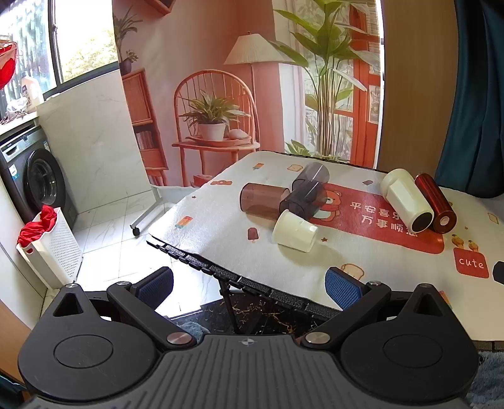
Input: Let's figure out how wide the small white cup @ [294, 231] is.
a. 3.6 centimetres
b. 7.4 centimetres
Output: b
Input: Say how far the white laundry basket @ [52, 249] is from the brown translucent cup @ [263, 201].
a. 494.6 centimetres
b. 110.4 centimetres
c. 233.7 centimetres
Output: b
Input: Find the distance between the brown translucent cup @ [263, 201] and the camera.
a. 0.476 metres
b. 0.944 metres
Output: a
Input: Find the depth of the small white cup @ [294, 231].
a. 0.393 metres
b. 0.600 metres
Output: a
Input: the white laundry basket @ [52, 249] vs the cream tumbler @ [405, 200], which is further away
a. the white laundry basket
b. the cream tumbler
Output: a
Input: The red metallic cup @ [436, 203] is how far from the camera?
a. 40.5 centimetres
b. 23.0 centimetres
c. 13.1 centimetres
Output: a
